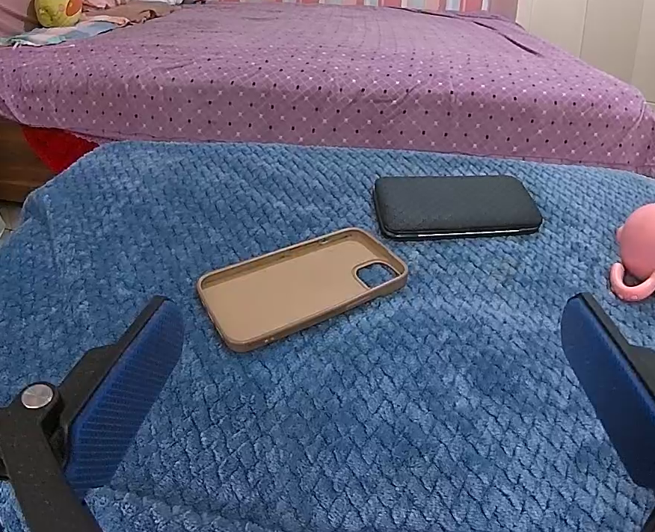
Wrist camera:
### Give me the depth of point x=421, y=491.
0.212 m

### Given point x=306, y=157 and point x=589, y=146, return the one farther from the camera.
point x=589, y=146

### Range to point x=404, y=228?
0.385 m

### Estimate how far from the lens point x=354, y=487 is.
0.215 m

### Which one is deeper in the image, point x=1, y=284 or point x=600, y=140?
point x=600, y=140

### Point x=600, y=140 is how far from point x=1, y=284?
1.158 m

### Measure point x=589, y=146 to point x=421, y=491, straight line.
1.020 m

